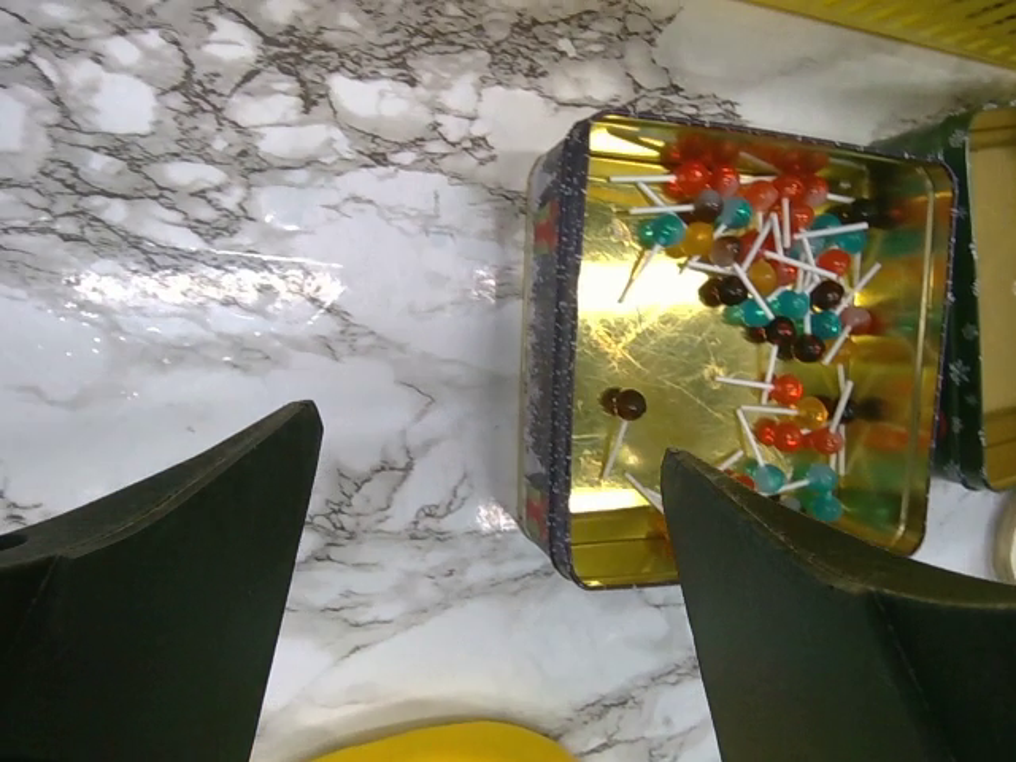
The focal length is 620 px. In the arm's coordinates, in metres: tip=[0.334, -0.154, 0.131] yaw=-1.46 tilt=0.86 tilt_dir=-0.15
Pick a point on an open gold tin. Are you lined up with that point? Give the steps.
Open gold tin: pixel (548, 350)
Going straight down, the gripper lands at: (417, 419)
Offset right in the image ≈ 0.044 m
Offset up in the image ≈ 0.028 m
Image right, in the arm's axes = (cos(yaw), sin(yaw)) = (cos(-1.46), sin(-1.46)) = (0.111, -0.994)
Image up, in the arm's axes = (-sin(yaw), cos(yaw)) = (0.994, 0.111)
Move = offset right · image right + offset up · image up = 0.044 · (0.111, -0.994) + 0.028 · (0.994, 0.111) = (0.033, -0.041) m
Target = tip + move = (0.334, -0.154) + (0.033, -0.041) = (0.367, -0.195) m
Distance to move = √(0.033² + (-0.041)²) = 0.053 m
Lined up (within 0.02 m)? 0.053 ≥ 0.02, so no
